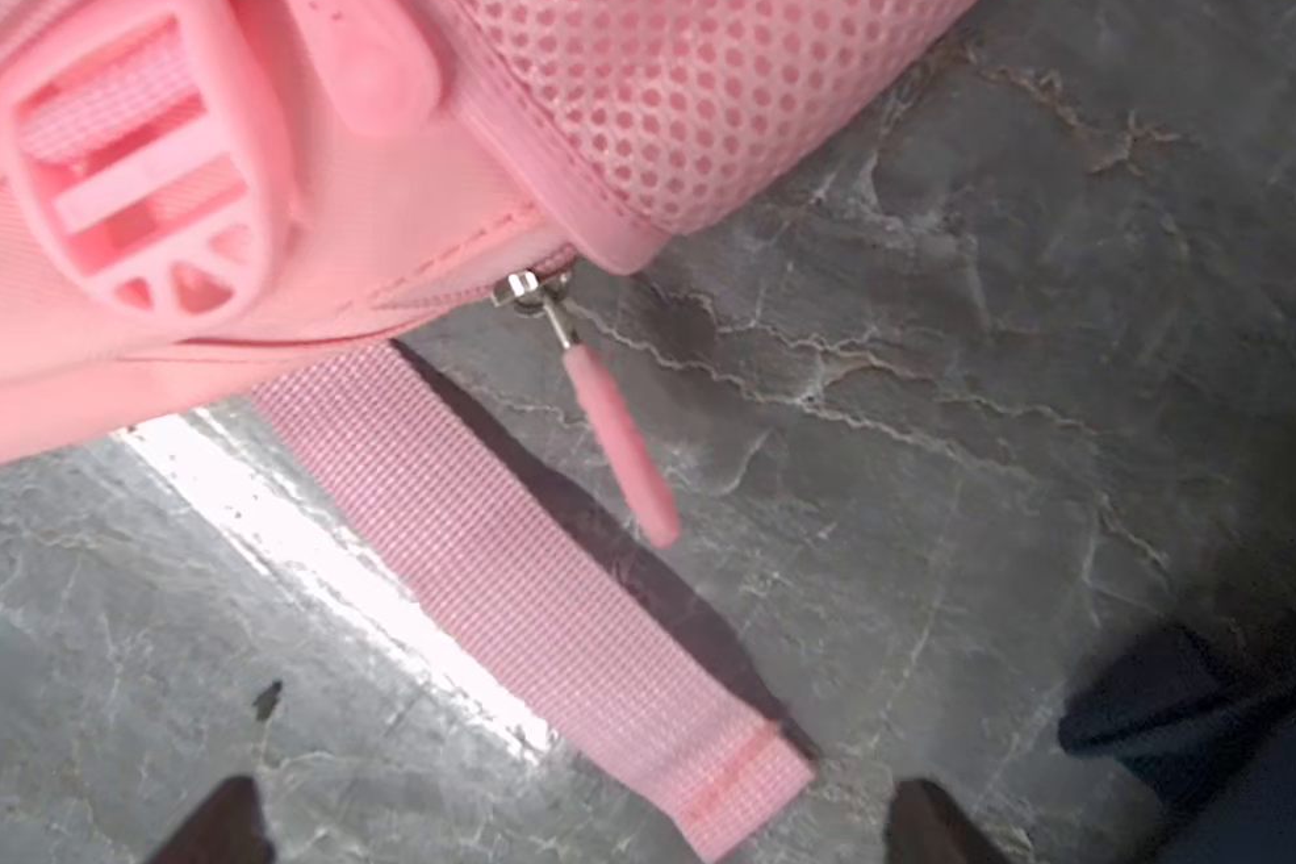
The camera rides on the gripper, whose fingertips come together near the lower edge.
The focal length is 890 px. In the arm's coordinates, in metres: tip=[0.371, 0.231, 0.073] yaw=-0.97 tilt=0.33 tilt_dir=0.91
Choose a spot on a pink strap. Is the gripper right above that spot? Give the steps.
Pink strap: pixel (514, 601)
Going straight down, the gripper lands at: (595, 594)
Gap right in the picture ≈ -0.013 m
Gap up in the picture ≈ -0.002 m
Picture right, in the arm's axes = (cos(yaw), sin(yaw)) = (cos(-0.97), sin(-0.97)) = (0.565, -0.825)
Picture up, in the arm's axes = (-sin(yaw), cos(yaw)) = (0.825, 0.565)
Move = gap right × picture right + gap up × picture up = -0.013 × (0.565, -0.825) + (-0.002) × (0.825, 0.565) = (-0.009, 0.010) m
Target = tip + move = (0.371, 0.231) + (-0.009, 0.010) = (0.362, 0.241) m
Distance to move = √((-0.009)² + 0.010²) = 0.013 m
Lined up (within 0.02 m)? 0.013 < 0.02, so yes
